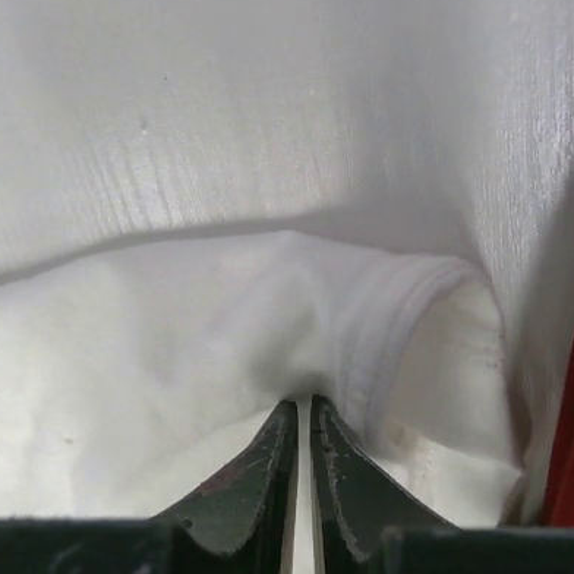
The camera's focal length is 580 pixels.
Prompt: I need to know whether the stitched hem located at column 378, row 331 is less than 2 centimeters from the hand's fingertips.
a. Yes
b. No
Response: b. No

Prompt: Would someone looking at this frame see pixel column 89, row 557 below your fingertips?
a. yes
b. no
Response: a. yes

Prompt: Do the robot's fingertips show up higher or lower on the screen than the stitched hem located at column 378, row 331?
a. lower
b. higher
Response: a. lower

